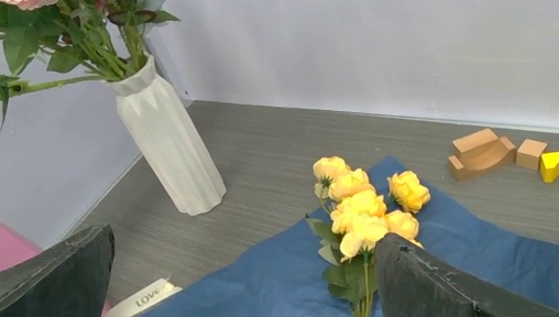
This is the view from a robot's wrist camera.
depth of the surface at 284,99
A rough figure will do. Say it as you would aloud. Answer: Eighty-five centimetres.
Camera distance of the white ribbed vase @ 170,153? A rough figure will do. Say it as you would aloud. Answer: Sixty-three centimetres.
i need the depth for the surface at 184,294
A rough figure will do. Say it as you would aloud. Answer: Fifty-nine centimetres.
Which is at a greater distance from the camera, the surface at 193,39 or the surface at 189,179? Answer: The surface at 193,39.
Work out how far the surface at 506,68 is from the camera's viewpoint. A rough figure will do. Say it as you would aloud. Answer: Sixty-two centimetres.
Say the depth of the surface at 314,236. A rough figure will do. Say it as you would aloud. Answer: Sixty-one centimetres.
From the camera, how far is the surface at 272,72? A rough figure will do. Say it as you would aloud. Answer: Eighty-three centimetres.
